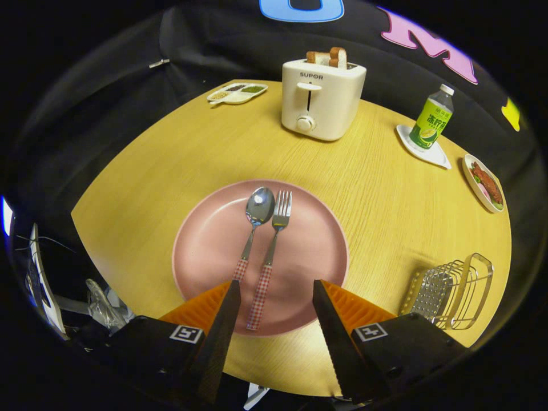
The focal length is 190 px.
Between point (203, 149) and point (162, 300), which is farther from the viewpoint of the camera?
point (203, 149)

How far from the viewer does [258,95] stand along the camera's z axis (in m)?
0.481

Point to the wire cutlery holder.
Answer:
(450,291)

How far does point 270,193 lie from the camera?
0.240 metres

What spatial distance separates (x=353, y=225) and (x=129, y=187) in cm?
39.1

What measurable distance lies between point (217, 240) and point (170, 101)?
926 millimetres

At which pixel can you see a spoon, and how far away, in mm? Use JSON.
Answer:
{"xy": [255, 220], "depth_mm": 226}

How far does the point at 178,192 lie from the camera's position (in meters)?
0.265

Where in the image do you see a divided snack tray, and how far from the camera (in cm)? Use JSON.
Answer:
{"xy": [237, 93], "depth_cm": 46.9}

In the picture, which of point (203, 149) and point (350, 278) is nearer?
point (350, 278)

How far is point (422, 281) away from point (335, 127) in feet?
0.987

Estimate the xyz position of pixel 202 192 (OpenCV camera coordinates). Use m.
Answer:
(-0.107, -0.024, 0.264)

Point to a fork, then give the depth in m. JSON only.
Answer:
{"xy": [273, 245], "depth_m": 0.208}

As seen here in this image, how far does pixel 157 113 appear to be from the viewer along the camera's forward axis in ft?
2.227

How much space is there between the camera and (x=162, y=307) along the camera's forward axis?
16.8 centimetres

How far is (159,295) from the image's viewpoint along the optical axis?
0.178 m

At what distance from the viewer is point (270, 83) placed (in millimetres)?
557

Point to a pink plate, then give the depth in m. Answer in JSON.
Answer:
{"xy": [205, 251], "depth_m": 0.207}

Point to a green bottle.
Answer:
(432,119)

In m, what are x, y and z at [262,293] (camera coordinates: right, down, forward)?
(-0.012, 0.105, 0.176)

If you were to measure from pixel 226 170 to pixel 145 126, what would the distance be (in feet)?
2.493

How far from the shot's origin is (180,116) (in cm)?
42.6

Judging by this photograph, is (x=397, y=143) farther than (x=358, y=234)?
Yes
